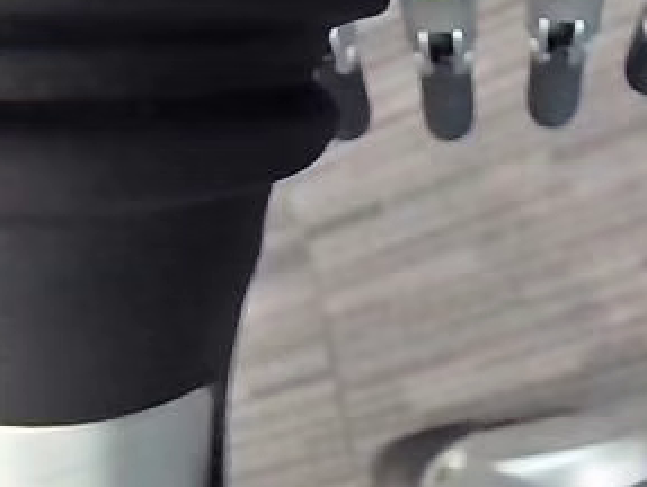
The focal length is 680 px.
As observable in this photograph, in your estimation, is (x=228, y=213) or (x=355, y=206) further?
(x=355, y=206)

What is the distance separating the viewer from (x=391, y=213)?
1.941ft

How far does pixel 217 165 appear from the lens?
0.180 feet

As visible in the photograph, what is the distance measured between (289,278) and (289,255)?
0.80 inches

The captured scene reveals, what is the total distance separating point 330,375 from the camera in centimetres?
59.2

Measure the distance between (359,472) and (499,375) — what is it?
14.3 cm

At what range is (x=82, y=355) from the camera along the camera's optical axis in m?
0.061

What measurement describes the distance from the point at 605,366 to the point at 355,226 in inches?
9.55

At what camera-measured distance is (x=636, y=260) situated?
504 millimetres

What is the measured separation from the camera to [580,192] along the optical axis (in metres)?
0.530

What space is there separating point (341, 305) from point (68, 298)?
544 mm

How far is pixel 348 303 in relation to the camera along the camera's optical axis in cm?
59.7

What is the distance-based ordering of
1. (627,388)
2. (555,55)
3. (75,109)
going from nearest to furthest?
(75,109), (555,55), (627,388)

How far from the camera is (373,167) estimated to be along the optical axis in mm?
605

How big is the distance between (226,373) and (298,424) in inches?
21.32

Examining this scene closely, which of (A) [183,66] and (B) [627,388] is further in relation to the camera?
(B) [627,388]

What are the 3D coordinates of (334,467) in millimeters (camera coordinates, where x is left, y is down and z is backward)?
(-10, 189, -575)

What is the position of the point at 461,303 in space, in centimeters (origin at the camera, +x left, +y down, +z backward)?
(-11.5, 5.0, -55.7)

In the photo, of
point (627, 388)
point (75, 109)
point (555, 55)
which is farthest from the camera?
point (627, 388)

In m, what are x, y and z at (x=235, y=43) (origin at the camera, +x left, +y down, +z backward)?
(0.006, -0.015, -0.054)

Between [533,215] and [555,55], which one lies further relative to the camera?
[533,215]

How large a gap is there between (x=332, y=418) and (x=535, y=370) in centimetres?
17.8

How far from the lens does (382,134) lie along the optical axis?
60.3 cm
